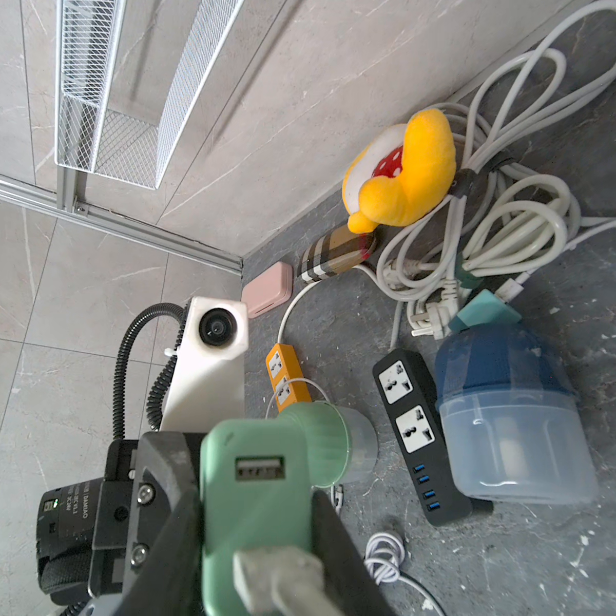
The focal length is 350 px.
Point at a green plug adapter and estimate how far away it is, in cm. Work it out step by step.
Location: (253, 452)
Edges: (204, 518), (310, 516)
Apparent span = sqrt((310 - 204)**2 + (518 - 516)**2) = 106 px
Physical span ~ 2.5 cm
Depth = focal length * physical span / apparent span = 350 * 2.5 / 106 = 8.3 cm
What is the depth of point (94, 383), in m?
0.720
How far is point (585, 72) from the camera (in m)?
0.306
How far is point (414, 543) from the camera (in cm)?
35.5
